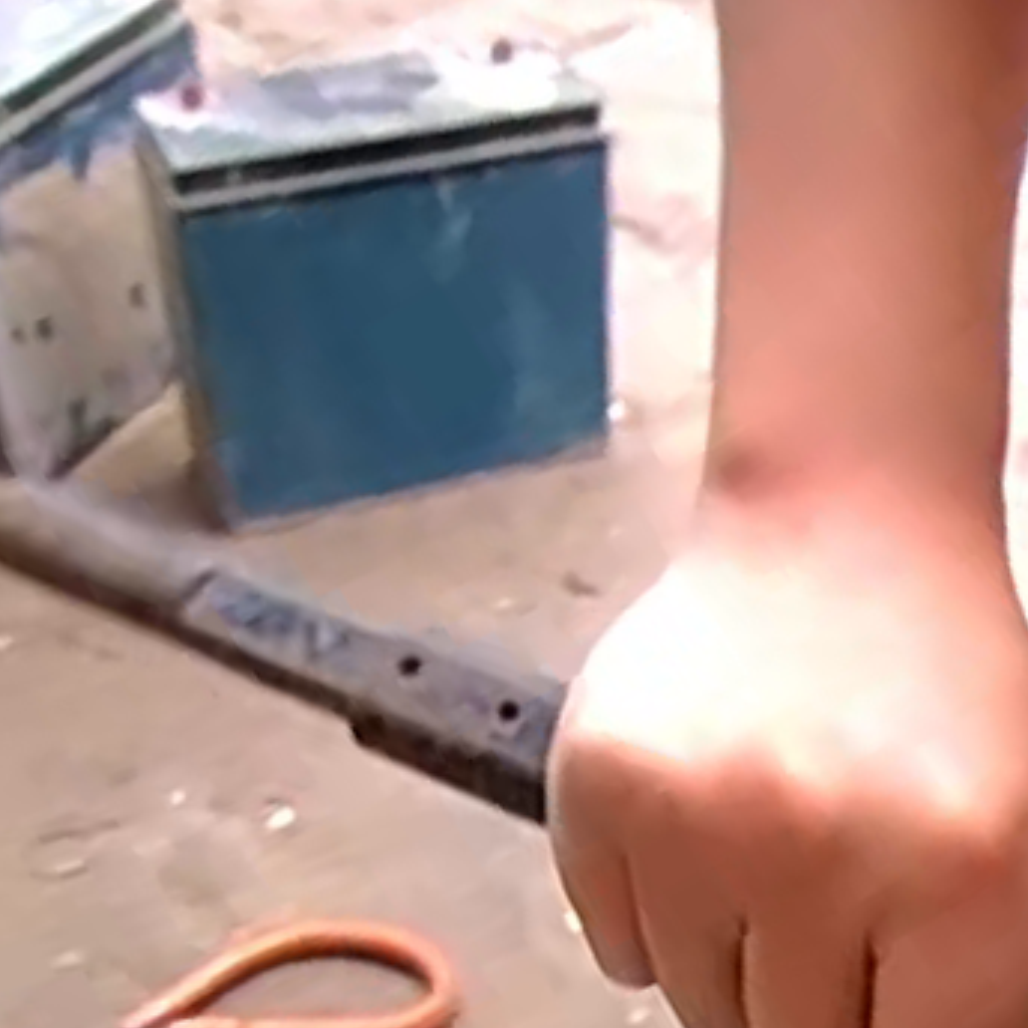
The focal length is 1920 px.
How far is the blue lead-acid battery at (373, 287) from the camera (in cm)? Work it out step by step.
Endpoints: (382, 52), (379, 497)
True size: about 18.8 cm
Size in pixels = sqrt((382 - 379)^2 + (497 - 52)^2) = 445 px
Depth = focal length * true size / size in pixels = 1920 * 18.8 / 445 = 81.1 cm
